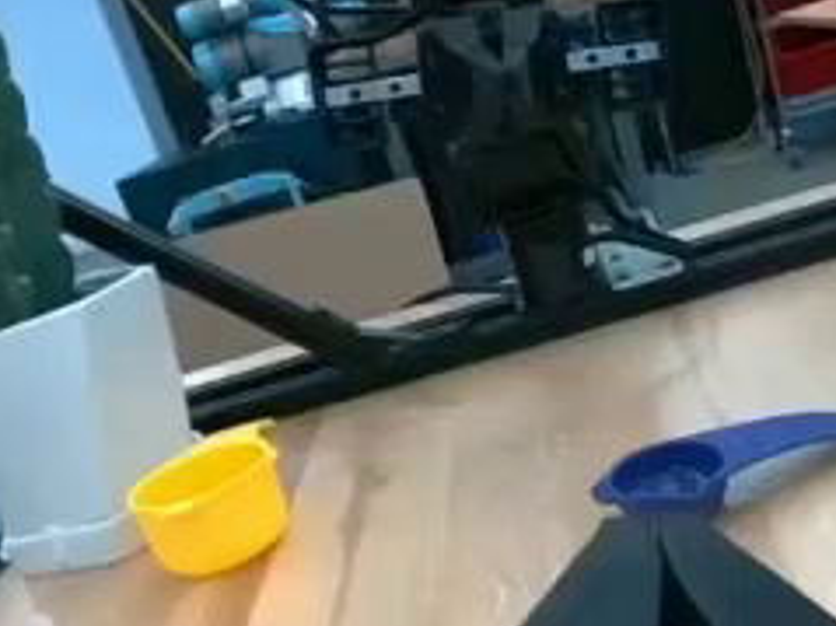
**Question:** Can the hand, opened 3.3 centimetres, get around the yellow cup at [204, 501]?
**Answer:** no

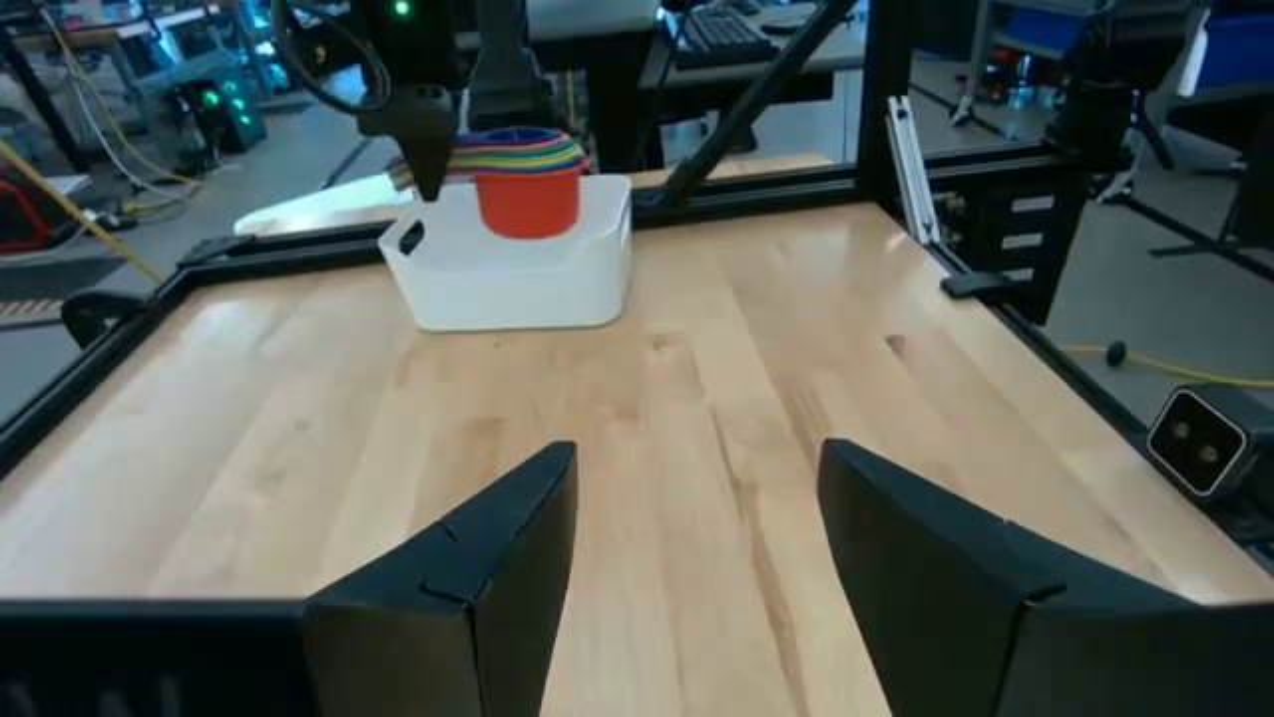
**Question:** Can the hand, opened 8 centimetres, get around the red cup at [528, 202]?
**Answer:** yes

